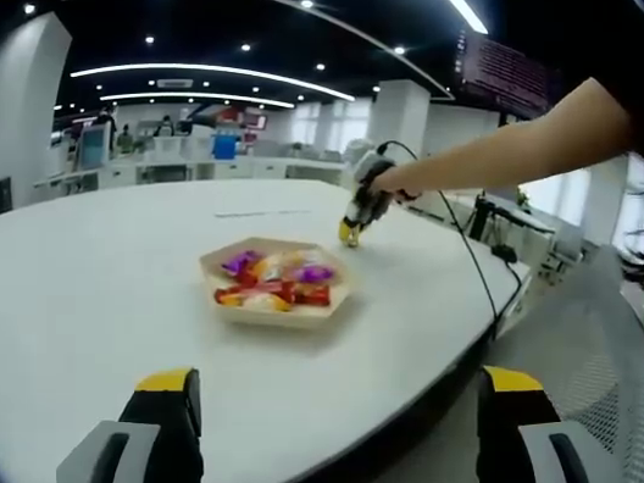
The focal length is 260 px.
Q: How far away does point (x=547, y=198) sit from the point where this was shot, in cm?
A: I'd say 293.4 cm.
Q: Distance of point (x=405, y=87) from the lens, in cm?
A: 352.7 cm, roughly.
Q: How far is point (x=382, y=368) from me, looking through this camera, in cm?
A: Estimated at 22.7 cm.
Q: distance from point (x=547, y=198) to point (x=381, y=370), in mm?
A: It comes to 4541 mm.
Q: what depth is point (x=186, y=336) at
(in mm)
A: Roughly 226 mm.
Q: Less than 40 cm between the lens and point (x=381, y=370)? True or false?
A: true
